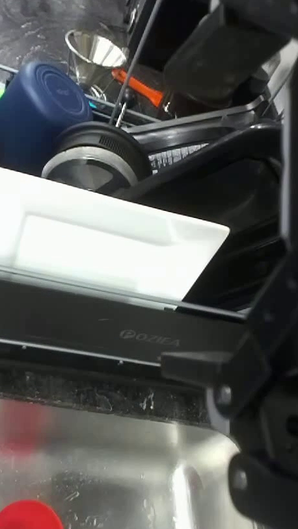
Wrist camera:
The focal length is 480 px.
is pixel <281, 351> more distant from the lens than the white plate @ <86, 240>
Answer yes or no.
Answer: no
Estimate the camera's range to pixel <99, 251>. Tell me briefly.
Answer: Pixel <99, 251> appears at a camera distance of 0.374 m.
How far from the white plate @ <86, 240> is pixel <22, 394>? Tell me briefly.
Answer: The estimated distance from the white plate @ <86, 240> to pixel <22, 394> is 0.194 m.
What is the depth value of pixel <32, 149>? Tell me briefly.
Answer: Pixel <32, 149> is at a depth of 0.498 m.
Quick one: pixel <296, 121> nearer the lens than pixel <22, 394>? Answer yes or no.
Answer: yes
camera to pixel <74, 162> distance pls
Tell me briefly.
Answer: In this image, the depth of pixel <74, 162> is roughly 0.421 m.
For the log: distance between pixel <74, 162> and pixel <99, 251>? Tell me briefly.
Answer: The real-world distance between pixel <74, 162> and pixel <99, 251> is approximately 0.094 m.
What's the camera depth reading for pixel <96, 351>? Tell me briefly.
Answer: In camera coordinates, pixel <96, 351> has a depth of 0.456 m.
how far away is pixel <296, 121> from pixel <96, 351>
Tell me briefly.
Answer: Going straight from pixel <96, 351> to pixel <296, 121> covers 0.383 m.
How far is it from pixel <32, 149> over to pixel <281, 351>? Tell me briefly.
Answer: Between pixel <32, 149> and pixel <281, 351>, the distance is 0.452 m.
